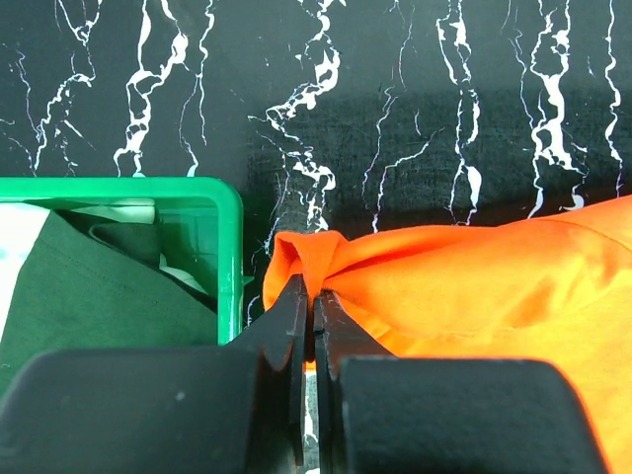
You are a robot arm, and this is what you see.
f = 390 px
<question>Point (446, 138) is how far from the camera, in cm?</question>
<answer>From the lens, point (446, 138) is about 25.9 cm away.</answer>
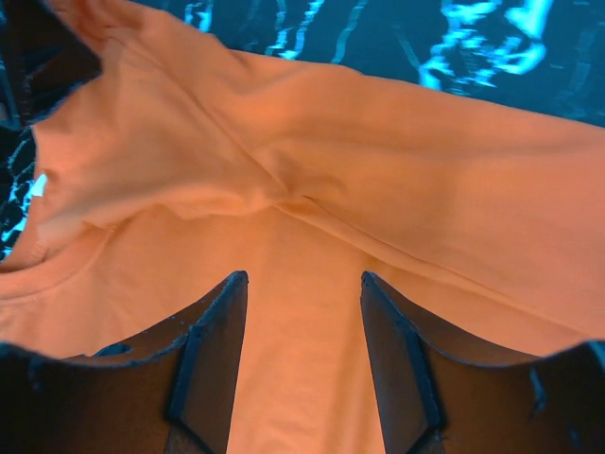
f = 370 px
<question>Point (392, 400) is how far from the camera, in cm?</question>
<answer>From the lens, point (392, 400) is about 9.6 cm away.</answer>
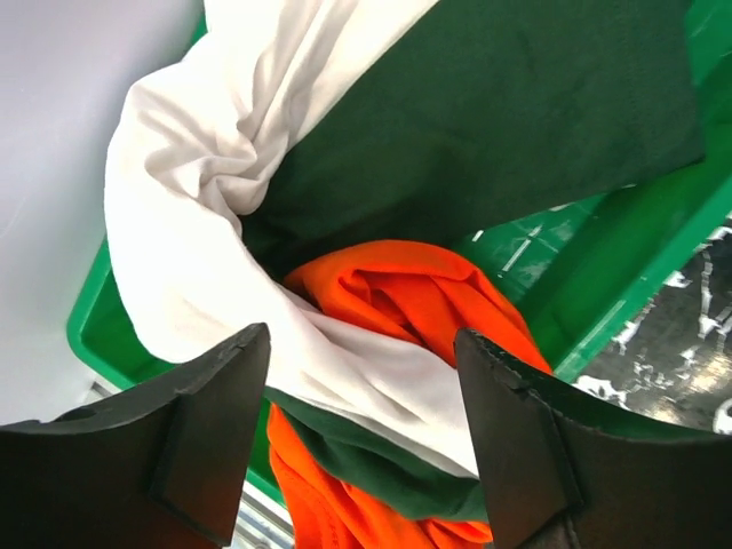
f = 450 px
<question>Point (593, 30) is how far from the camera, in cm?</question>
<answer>From the lens, point (593, 30) is about 18.9 cm away.</answer>
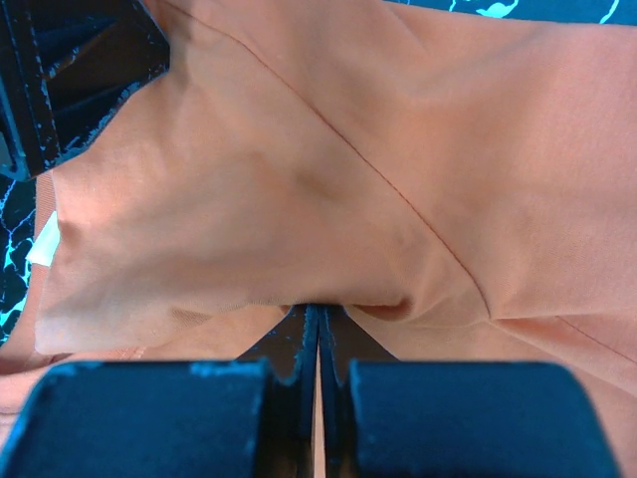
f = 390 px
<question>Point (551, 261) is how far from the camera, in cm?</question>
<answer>From the lens, point (551, 261) is about 12.9 cm away.</answer>
